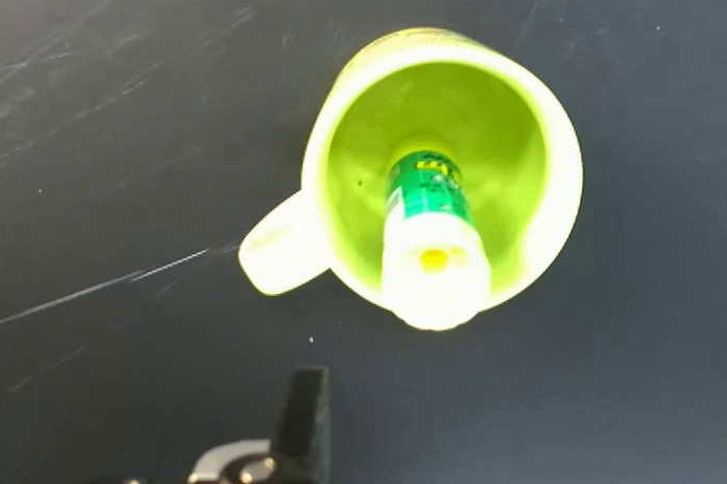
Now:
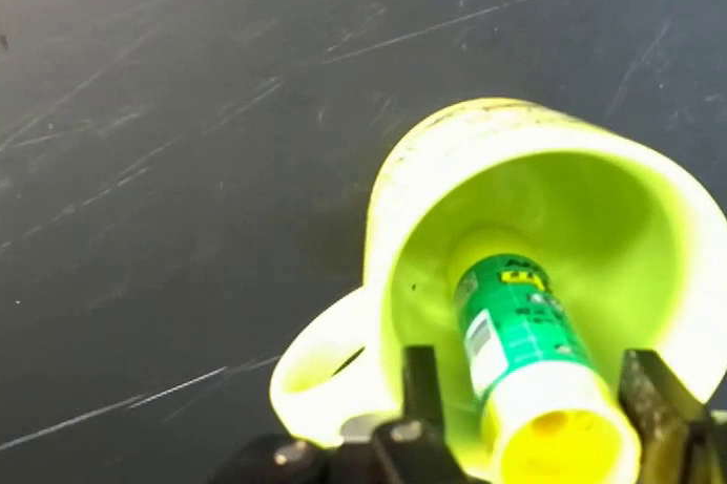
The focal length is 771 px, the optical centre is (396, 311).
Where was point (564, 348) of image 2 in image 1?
[446, 206]
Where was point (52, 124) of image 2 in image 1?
[67, 43]
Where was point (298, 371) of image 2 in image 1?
[263, 241]
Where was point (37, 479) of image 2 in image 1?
[56, 339]
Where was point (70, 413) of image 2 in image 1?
[83, 284]
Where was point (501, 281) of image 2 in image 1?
[415, 168]
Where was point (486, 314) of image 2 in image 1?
[399, 189]
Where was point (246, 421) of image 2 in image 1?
[226, 294]
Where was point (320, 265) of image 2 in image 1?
[281, 164]
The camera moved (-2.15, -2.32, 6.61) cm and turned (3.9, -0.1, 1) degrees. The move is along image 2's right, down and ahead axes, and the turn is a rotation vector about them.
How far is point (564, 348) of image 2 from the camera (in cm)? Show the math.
In image 1: (446, 206)
Lens distortion: small
With the camera's turn undone = (446, 206) rotated by (-3.9, 0.1, -1) degrees = (446, 258)
Shift in x = 446 - 564 = -118 px
Pixels from centre = 446 - 396 = 50 px
Depth = (focal length * move right - pixels from centre * move ahead) / shift = (771 * (-2.15) - 50 * 6.61) / (-118) = (-1657.65 - 330.5) / (-118) = -1988.15 / (-118) = 16.8 cm
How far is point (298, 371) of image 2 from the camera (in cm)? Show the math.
In image 1: (263, 241)
Lens distortion: small
With the camera's turn undone = (263, 241) rotated by (-3.9, 0.1, -1) degrees = (264, 296)
Shift in y = 296 - 371 = -75 px
Pixels from centre = 296 - 311 = -15 px
Depth = (focal length * move down - pixels from centre * move ahead) / shift = (771 * (-2.32) - (-15) * 6.61) / (-75) = (-1788.72 - (-99.15)) / (-75) = -1689.57 / (-75) = 22.5 cm
